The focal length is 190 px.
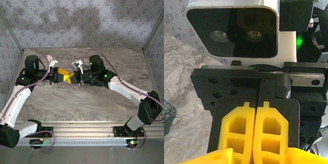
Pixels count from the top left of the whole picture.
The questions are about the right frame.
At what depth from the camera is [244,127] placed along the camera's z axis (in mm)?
116

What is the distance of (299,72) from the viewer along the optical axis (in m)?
0.136

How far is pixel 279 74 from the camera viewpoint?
128 millimetres

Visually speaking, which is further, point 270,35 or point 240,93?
point 240,93

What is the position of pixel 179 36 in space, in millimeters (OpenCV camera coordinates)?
(-298, -203, 861)

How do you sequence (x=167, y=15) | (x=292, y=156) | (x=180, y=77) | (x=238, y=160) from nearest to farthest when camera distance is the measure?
(x=292, y=156) → (x=238, y=160) → (x=180, y=77) → (x=167, y=15)

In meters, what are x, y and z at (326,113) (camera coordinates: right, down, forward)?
(0.213, 0.082, 0.475)

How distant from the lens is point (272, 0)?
78 mm

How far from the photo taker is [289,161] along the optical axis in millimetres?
77

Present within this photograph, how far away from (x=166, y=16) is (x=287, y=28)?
2.798ft

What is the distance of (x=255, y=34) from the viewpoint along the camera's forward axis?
0.094 m

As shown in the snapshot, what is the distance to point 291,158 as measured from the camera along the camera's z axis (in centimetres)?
7.6

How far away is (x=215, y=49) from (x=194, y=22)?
2.3 cm

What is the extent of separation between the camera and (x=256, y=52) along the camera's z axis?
107 mm

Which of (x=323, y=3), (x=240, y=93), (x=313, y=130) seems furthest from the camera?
(x=323, y=3)

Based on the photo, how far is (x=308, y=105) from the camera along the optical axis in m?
0.141

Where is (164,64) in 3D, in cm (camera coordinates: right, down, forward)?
(-27.1, -5.8, 63.5)

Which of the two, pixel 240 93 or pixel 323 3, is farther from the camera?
pixel 323 3

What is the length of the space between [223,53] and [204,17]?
30 mm

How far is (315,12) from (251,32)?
0.136m

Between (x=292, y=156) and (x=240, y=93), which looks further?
(x=240, y=93)

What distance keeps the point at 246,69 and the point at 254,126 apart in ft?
0.148
